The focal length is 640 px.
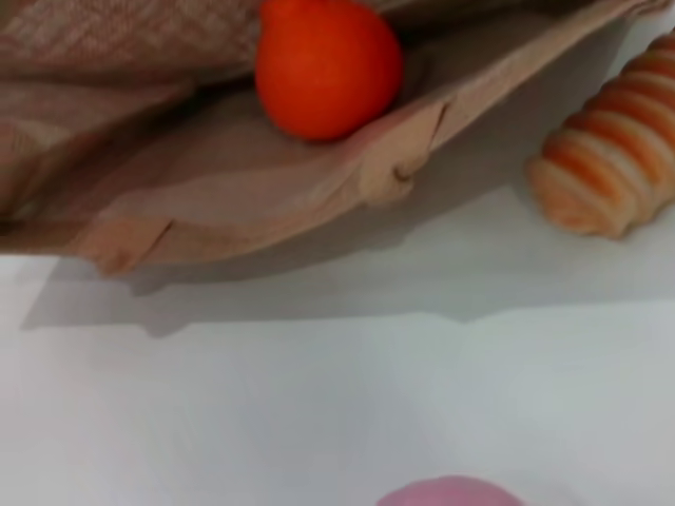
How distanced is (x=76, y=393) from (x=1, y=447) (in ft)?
0.134

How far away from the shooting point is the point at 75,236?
325 millimetres

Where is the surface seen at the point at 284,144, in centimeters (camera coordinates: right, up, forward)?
(-3.3, 6.1, 35.3)

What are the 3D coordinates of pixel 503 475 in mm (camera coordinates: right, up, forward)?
(55, -76, 222)

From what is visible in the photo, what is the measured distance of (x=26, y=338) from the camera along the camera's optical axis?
1.159ft

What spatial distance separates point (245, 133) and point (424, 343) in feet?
0.574

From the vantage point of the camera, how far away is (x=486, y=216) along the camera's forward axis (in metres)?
0.306

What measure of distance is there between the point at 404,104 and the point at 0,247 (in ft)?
0.729

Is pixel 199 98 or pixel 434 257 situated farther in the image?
pixel 199 98

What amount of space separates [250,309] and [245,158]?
89 millimetres

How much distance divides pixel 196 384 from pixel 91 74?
187mm

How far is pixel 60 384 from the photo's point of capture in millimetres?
321

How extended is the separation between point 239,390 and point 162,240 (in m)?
0.083

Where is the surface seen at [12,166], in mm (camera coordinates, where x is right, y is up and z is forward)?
(-162, 43, 315)

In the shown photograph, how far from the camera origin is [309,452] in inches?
9.88

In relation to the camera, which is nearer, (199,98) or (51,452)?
(51,452)

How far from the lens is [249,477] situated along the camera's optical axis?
0.827 ft

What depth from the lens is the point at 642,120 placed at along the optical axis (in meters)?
0.252

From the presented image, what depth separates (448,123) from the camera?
228mm

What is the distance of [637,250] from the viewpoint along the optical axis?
0.266 m
